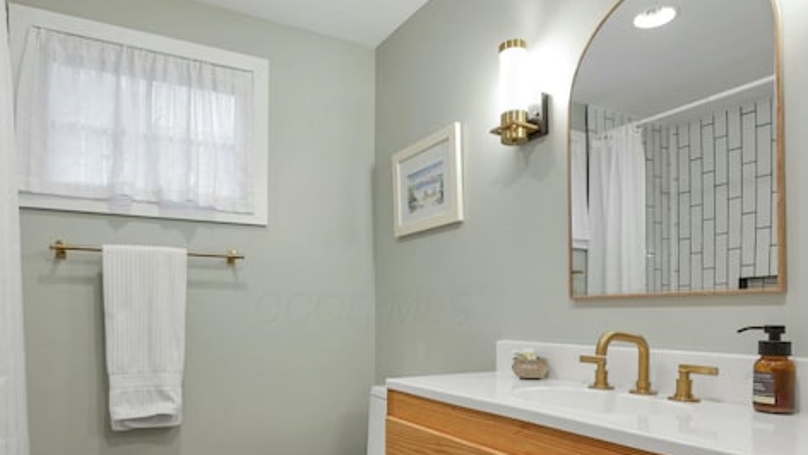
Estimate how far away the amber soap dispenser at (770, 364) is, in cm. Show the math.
Edges: (761, 325), (780, 414)
Physical size: about 17.2 cm
Size in pixels = sqrt((780 - 761)^2 + (414 - 325)^2) = 91 px
Focal length: about 530 px
Distance = focal length * physical size / size in pixels = 530 * 17.2 / 91 = 100.2 cm
